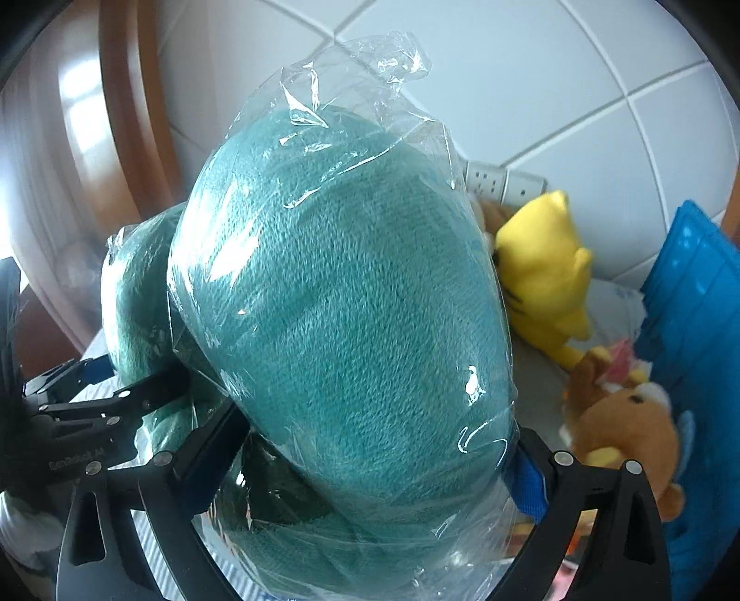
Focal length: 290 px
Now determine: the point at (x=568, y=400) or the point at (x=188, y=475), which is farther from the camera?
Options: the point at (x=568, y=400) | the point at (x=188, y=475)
the point at (x=568, y=400)
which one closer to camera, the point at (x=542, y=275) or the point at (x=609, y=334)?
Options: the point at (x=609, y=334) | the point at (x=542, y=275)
the point at (x=542, y=275)
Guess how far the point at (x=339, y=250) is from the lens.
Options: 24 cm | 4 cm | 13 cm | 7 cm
7 cm
